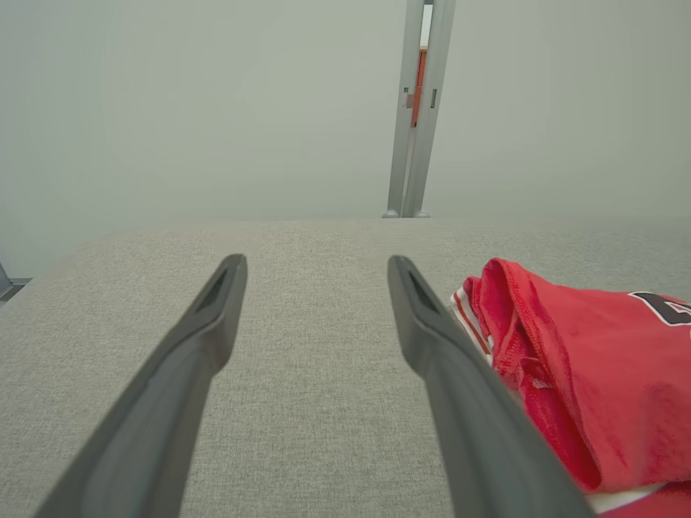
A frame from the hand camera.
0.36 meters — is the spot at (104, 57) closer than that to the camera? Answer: no
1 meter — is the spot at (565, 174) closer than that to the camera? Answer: yes
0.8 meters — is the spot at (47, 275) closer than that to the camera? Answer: yes
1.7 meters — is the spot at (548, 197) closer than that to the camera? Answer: yes
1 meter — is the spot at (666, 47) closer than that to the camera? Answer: yes
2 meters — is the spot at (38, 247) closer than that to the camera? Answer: yes
